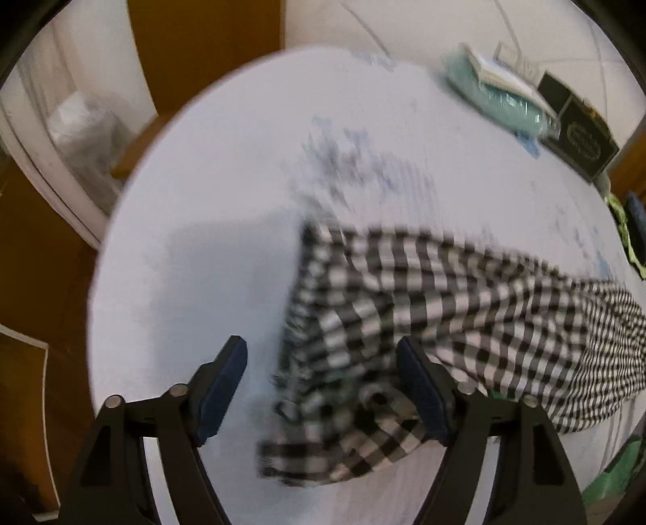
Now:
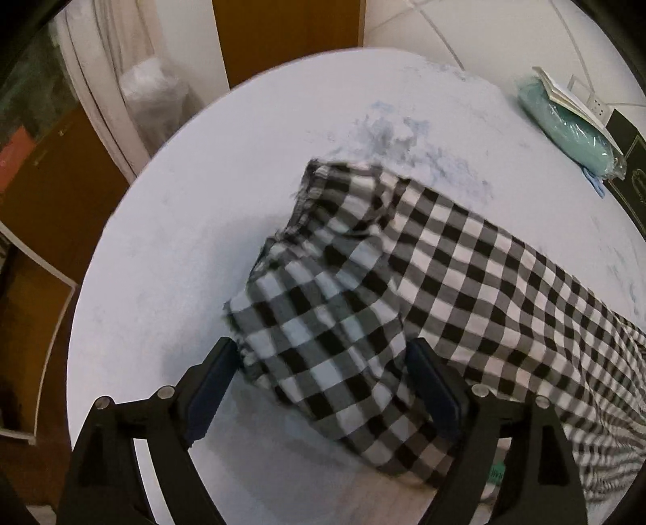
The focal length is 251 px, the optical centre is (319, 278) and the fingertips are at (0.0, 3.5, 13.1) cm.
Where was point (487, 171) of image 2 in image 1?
[427, 167]
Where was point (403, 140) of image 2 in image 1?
[348, 157]
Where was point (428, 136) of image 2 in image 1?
[369, 145]
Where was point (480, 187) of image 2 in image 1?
[424, 187]
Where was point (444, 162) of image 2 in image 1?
[388, 171]
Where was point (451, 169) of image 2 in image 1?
[396, 176]
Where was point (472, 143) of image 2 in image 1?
[409, 141]
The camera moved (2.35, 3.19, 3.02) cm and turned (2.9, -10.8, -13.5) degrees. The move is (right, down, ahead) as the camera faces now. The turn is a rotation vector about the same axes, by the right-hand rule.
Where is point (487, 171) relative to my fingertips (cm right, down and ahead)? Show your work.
Same point in image 1: (427, 167)
Lens distortion: too large to triangulate
Depth by eye ≈ 19.2 cm
Right of the camera ≈ 16.7 cm
Down from the camera ≈ -10.6 cm
From the fingertips = (right, down, depth) - fingertips = (16.7, -10.6, 19.2) - (0.0, 3.5, 13.1) = (16.7, -14.1, 6.1) cm
Between the fingers? no
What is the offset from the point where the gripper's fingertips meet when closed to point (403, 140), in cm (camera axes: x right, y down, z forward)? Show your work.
Same point in image 1: (348, 157)
Lens distortion: too large to triangulate
Depth by eye ≈ 20.7 cm
Right of the camera ≈ 8.1 cm
Down from the camera ≈ -13.4 cm
From the fingertips = (right, down, depth) - fingertips = (8.1, -13.4, 20.7) - (0.0, 3.5, 13.1) = (8.1, -16.9, 7.6) cm
Between the fingers? no
